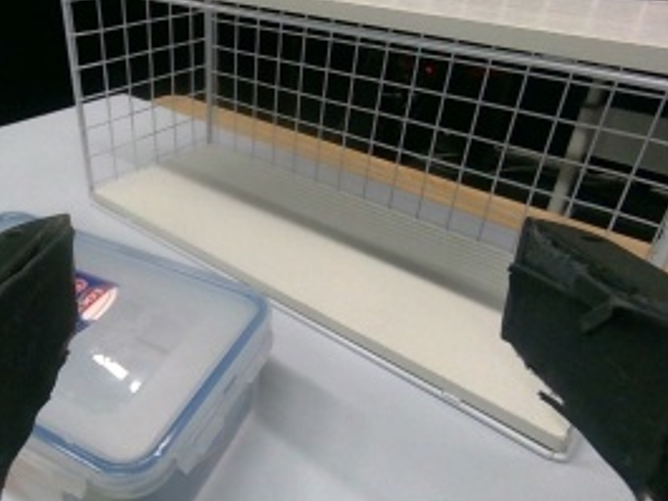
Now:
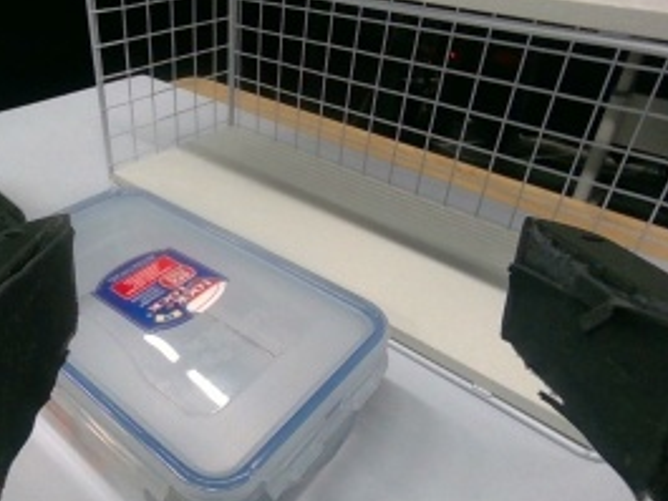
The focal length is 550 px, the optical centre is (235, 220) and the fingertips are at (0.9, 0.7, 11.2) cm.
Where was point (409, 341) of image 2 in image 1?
[379, 349]
